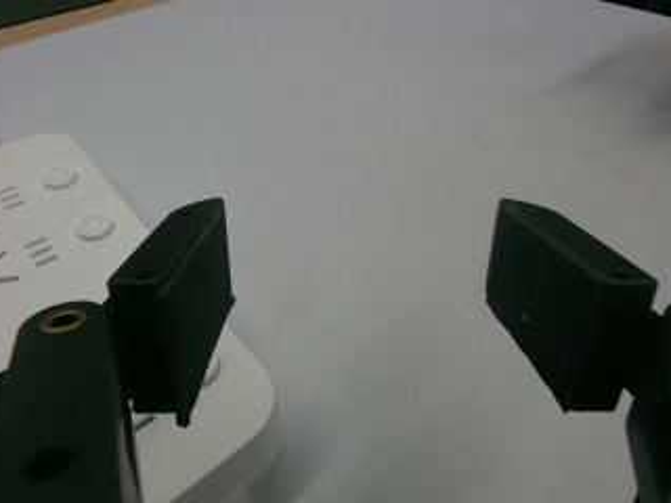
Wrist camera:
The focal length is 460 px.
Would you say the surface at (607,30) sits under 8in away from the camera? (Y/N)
N
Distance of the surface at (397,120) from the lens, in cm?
Approx. 32.4cm
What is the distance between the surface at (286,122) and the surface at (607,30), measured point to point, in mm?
Approx. 362mm
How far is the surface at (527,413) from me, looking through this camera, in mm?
Approx. 175mm
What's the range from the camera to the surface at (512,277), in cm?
Approx. 9.9cm
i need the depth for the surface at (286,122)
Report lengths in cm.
Approx. 31.7cm
